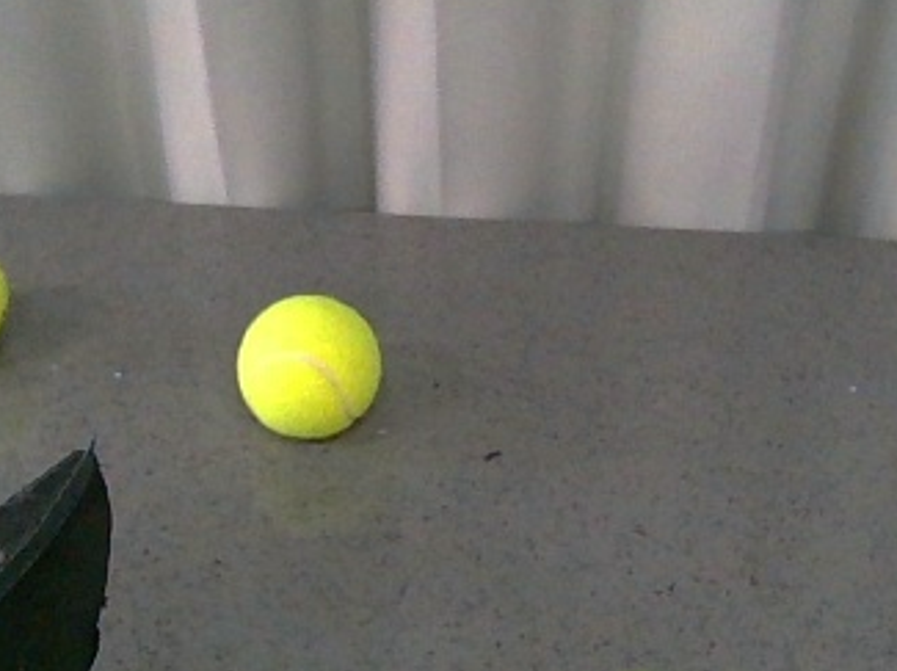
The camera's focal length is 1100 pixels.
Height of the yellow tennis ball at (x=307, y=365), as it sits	6.0 cm
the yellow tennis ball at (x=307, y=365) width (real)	6.6 cm
